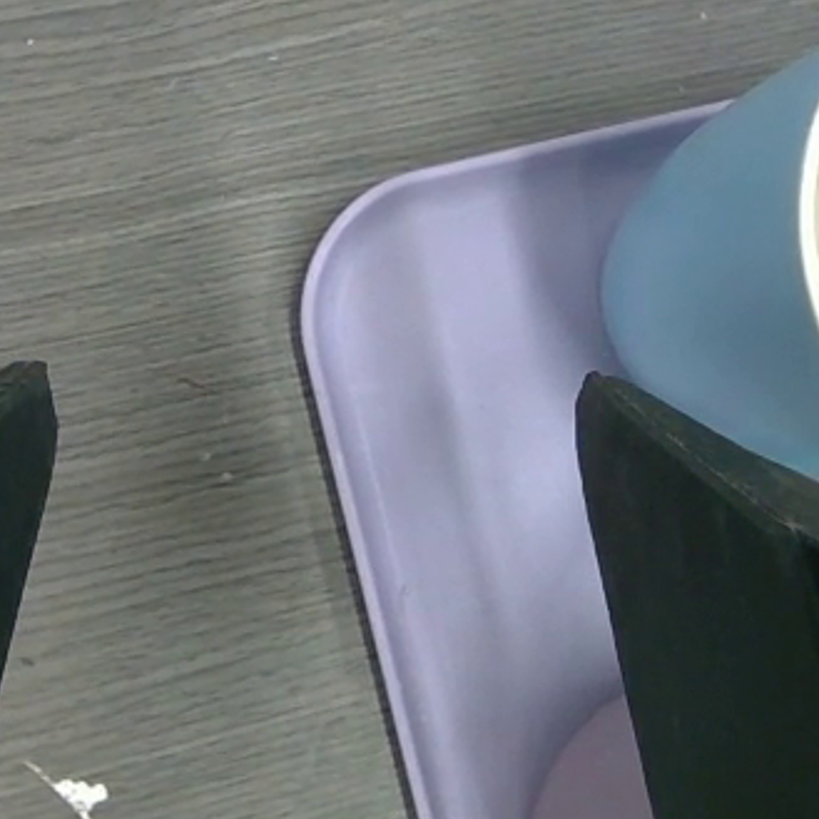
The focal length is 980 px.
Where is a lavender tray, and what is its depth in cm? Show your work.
Location: (451, 287)
Endpoints: (415, 804), (516, 149)
Span in pixels = sqrt((516 - 415)^2 + (804 - 149)^2) = 663 px
Actual span ≈ 15.3 cm
Depth = focal length * actual span / span in pixels = 980 * 15.3 / 663 = 22.6 cm
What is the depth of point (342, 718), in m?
0.221
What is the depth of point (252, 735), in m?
0.218
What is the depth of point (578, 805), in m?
0.214
